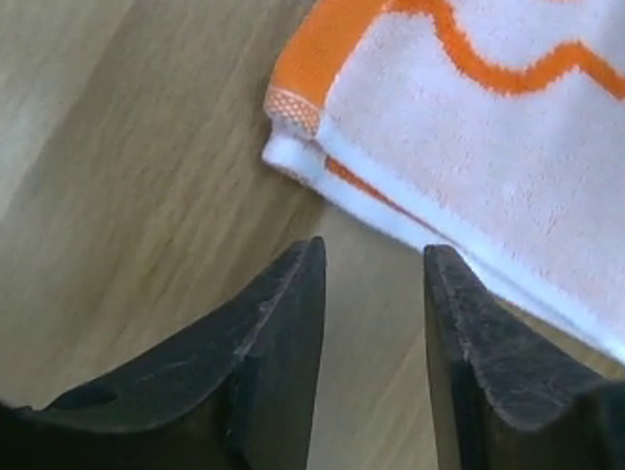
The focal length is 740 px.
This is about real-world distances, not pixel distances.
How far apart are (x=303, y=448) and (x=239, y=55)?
0.310 feet

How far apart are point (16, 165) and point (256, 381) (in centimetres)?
10.8

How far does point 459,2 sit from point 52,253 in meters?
0.113

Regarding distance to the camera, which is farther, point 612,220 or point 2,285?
point 612,220

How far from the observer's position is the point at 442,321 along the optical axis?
0.102m

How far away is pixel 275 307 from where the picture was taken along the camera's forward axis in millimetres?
108

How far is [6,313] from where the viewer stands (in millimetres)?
175

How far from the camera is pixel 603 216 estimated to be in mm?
202

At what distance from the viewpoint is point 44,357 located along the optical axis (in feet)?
0.589

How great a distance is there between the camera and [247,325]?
10.2 cm

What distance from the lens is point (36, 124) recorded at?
6.66 inches

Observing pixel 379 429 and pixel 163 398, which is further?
pixel 379 429

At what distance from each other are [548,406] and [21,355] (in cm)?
13.9

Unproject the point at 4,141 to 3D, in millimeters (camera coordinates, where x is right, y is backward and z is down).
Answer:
(-66, -168, -21)

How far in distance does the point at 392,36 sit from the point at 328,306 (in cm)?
7.0

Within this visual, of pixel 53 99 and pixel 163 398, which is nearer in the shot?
pixel 163 398

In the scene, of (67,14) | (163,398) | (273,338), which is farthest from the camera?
(67,14)

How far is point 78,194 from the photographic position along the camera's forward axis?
17.4 cm

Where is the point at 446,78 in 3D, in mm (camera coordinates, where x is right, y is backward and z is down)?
(34, -183, -39)

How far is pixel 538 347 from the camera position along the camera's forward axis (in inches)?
3.52

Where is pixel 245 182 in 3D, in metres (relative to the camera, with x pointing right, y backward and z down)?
(-0.016, -0.183, -0.013)

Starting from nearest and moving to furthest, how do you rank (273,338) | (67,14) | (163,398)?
1. (163,398)
2. (273,338)
3. (67,14)

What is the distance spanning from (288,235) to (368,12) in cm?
5.8
